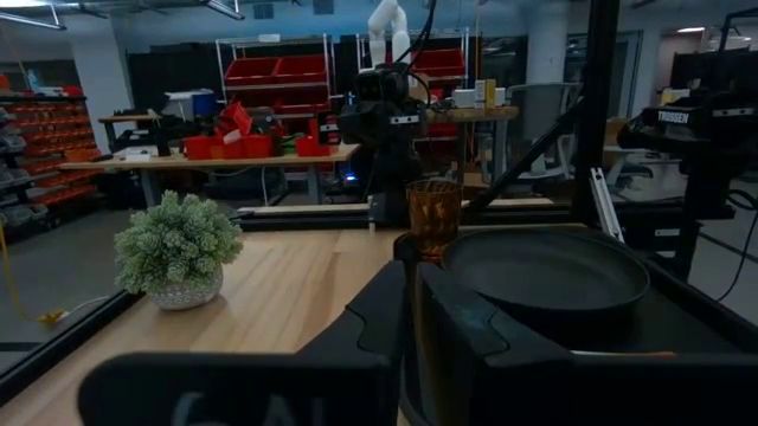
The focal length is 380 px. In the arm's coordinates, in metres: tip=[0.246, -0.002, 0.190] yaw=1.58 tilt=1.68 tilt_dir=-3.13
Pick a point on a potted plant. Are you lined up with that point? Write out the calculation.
Potted plant: pixel (178, 241)
Where the gripper would land, going straight down: below the picture
Error right in the picture ~ -0.250 m
Error up in the picture ~ 0.318 m
Picture right, in the arm's axes = (cos(yaw), sin(yaw)) = (cos(1.58), sin(1.58)) = (-0.009, 1.000)
Picture up, in the arm's axes = (-sin(yaw), cos(yaw)) = (-1.000, -0.009)
Move = error right * picture right + error up * picture up = -0.250 * (-0.009, 1.000) + 0.318 * (-1.000, -0.009) = (-0.316, -0.253) m
New position = tip + move = (0.246, -0.002) + (-0.316, -0.253) = (-0.070, -0.255) m
Distance to move = sqrt((-0.316)**2 + (-0.253)**2) = 0.405 m
Lined up (within 0.02 m)? 0.405 >= 0.02, so no
